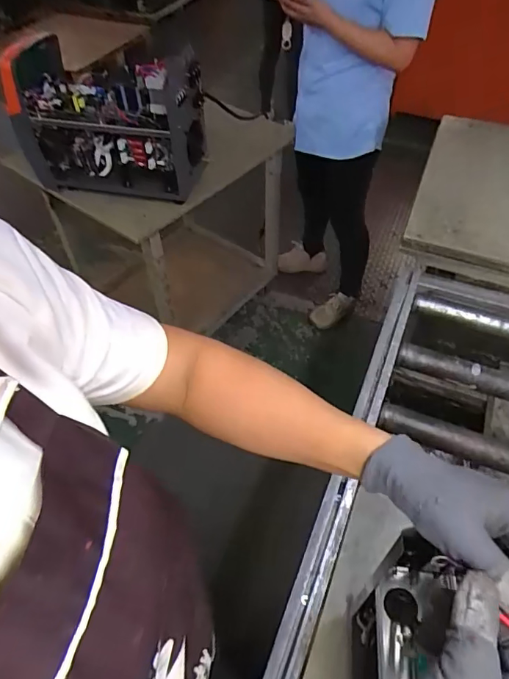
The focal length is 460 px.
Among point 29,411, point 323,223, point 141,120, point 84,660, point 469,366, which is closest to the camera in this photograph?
point 84,660

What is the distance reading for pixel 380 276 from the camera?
2.169 m

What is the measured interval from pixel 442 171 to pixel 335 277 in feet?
3.340

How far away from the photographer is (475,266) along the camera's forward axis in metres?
0.998

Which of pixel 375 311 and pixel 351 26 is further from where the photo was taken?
pixel 375 311

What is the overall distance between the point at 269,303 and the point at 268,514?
0.911 metres

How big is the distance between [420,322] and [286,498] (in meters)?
0.761

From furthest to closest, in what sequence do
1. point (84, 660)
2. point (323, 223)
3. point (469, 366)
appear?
point (323, 223) → point (469, 366) → point (84, 660)

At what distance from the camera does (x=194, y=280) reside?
2.071 metres

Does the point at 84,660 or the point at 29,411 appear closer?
the point at 84,660

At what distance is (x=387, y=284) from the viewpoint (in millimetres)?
2145

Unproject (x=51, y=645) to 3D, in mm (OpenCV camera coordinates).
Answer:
(-83, 125, 193)

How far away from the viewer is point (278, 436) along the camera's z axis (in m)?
0.387

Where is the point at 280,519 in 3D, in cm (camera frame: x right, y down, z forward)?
(8.1, 56.4, 146.7)

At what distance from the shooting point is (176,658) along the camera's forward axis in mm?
298

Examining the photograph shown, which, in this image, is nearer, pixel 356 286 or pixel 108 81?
pixel 108 81

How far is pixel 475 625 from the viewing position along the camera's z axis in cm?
26.5

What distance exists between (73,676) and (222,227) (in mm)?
1815

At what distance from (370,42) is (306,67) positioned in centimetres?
20.0

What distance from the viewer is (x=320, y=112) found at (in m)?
1.369

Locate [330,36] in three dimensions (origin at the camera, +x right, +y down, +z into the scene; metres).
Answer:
(0.197, -0.786, 1.189)

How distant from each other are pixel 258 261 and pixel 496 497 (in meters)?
1.846

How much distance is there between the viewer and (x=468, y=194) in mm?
1077
